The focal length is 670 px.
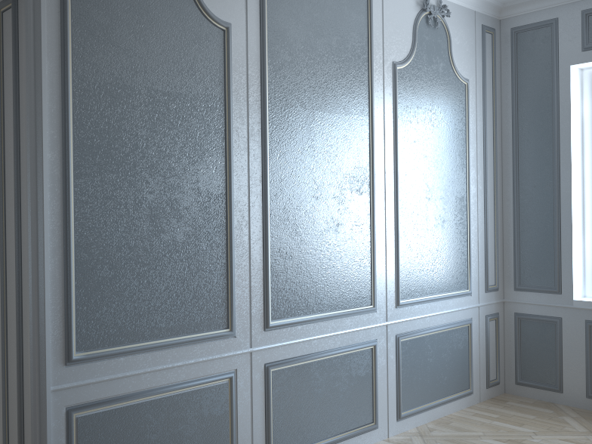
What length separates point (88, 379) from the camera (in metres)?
2.58

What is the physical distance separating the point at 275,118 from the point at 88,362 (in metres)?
1.44

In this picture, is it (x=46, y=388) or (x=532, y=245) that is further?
(x=532, y=245)

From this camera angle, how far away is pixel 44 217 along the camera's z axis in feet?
8.03

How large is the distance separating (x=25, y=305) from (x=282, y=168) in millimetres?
1377

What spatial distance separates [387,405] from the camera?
12.8 ft

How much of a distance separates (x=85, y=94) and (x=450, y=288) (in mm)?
2689

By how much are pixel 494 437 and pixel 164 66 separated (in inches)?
109

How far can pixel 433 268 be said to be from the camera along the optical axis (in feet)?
13.8

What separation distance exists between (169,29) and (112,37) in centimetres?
28

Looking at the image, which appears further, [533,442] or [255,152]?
[533,442]

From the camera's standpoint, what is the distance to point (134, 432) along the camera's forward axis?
2723 mm

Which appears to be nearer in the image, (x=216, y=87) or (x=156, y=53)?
(x=156, y=53)

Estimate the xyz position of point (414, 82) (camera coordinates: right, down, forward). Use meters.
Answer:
(0.72, -0.85, 4.07)

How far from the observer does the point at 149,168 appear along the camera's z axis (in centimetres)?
277

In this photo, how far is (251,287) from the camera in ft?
10.4

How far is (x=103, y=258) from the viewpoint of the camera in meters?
2.62

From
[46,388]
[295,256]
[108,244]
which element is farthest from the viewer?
[295,256]

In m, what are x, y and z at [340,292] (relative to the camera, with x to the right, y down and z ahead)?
(0.24, 0.38, 3.60)

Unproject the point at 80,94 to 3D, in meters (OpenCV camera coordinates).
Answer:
(-0.83, -0.49, 2.56)

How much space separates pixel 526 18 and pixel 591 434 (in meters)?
2.73

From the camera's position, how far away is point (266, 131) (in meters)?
3.21

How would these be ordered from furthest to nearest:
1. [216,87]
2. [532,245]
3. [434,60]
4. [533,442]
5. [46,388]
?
[532,245] → [434,60] → [533,442] → [216,87] → [46,388]
